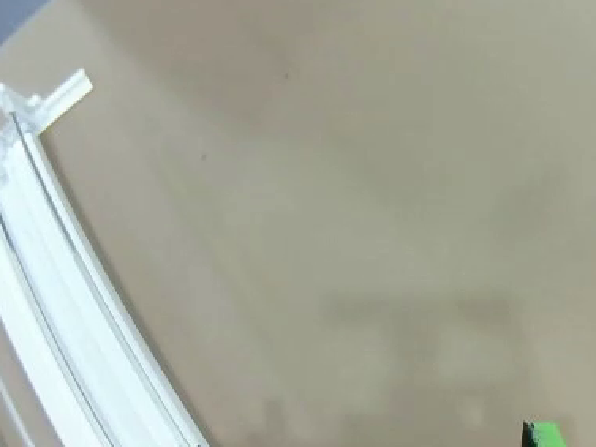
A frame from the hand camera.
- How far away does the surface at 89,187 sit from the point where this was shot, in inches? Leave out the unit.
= 11.4
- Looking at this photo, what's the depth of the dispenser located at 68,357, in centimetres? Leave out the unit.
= 26.5
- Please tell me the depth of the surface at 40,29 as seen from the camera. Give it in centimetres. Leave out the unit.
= 32.8
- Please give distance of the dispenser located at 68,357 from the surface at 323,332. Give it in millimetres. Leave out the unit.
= 129
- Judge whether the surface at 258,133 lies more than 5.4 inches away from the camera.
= yep
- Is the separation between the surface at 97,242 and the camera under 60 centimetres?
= yep
